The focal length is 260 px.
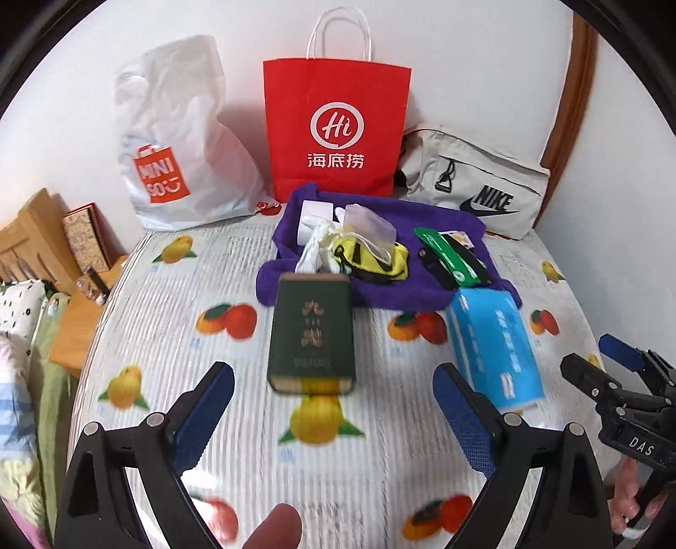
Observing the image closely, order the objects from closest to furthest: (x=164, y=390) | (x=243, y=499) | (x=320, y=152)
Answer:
(x=243, y=499) → (x=164, y=390) → (x=320, y=152)

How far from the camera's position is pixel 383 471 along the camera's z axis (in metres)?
0.212

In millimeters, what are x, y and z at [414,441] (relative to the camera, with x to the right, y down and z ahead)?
(86, 157, 232)

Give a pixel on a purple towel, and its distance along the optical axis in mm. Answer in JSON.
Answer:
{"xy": [380, 292], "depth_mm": 308}

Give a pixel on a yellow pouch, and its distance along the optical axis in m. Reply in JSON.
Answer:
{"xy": [372, 258], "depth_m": 0.348}

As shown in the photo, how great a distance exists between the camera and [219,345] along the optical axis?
28.8 centimetres

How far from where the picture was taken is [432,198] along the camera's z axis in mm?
438

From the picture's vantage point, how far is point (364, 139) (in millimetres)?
373

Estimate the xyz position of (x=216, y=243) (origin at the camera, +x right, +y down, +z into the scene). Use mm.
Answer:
(-193, -82, 391)

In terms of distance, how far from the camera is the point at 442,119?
1.443 feet

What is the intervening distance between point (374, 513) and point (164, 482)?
0.773 ft

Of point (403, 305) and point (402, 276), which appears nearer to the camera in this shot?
point (403, 305)

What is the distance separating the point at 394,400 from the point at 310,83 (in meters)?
0.442

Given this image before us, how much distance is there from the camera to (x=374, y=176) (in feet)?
1.419

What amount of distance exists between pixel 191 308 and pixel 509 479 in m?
0.364

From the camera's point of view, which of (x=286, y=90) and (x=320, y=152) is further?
(x=320, y=152)

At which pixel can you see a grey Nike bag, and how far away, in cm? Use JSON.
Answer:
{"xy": [478, 186], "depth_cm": 39.8}

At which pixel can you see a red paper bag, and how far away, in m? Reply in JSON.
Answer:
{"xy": [334, 131], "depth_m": 0.359}

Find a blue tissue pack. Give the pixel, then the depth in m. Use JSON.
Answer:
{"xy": [494, 342], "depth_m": 0.246}

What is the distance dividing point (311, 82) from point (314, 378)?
15.48 inches

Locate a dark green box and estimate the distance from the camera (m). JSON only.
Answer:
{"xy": [311, 334], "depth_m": 0.237}

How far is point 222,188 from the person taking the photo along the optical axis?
35.6cm

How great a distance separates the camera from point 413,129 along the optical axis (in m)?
0.400
